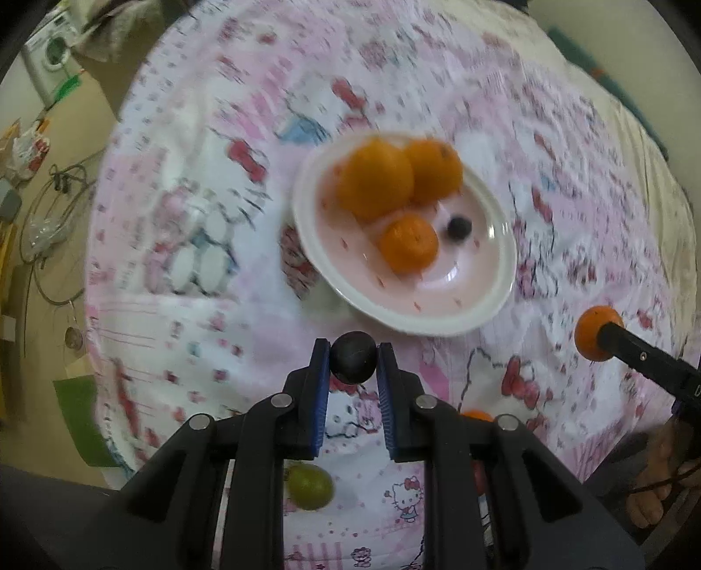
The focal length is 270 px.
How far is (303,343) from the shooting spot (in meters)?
0.18

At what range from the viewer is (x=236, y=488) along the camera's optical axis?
0.04m

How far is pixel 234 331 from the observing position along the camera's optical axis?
155 mm

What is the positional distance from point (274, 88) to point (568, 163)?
0.45 metres

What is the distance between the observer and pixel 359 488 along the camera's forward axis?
0.15m

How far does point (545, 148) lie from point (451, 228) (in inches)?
11.16

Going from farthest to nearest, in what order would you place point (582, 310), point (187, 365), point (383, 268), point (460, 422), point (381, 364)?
point (582, 310) > point (383, 268) > point (187, 365) > point (381, 364) > point (460, 422)

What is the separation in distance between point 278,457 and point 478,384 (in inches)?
7.43

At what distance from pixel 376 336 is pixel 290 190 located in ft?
0.43

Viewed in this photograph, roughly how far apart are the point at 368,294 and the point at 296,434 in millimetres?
127

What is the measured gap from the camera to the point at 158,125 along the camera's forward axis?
197 millimetres

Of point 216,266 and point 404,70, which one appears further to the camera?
point 404,70

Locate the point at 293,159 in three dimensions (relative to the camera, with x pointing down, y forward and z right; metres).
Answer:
(-0.108, 0.212, -0.049)

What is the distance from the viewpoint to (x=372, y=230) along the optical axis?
0.713ft

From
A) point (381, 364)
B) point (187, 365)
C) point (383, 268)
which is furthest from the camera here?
point (383, 268)

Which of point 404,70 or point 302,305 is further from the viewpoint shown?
point 404,70

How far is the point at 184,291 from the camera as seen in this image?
0.15 meters

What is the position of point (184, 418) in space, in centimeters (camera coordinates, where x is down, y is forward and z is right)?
(8.4, 13.2, -10.4)

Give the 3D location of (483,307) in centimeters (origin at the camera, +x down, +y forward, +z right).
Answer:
(1.8, 19.3, 10.4)

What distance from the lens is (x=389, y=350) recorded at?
0.361ft

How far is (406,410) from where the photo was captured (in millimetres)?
77

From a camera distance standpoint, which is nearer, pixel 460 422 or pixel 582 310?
pixel 460 422

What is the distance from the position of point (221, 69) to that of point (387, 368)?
32.8 centimetres
